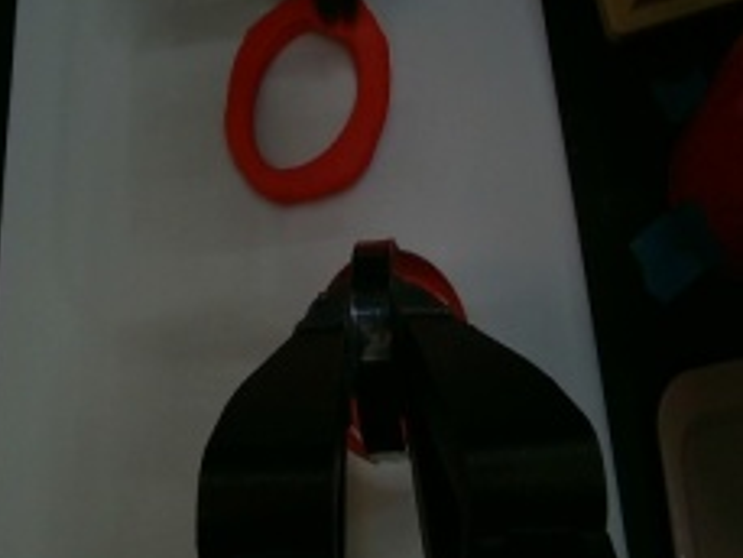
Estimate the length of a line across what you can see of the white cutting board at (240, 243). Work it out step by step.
True size ≈ 25.7 cm
Endpoints: (1, 243), (575, 243)
Size in pixels = 575 - 1 = 574 px
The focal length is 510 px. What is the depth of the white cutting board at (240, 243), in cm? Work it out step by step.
Distance from the camera = focal length * true size / size in pixels = 510 * 25.7 / 574 = 22.8 cm
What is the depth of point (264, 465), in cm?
7.2
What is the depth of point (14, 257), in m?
0.232
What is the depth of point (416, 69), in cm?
23.2
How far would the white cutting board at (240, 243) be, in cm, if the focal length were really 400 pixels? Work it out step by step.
Distance from the camera = focal length * true size / size in pixels = 400 * 25.7 / 574 = 17.9 cm
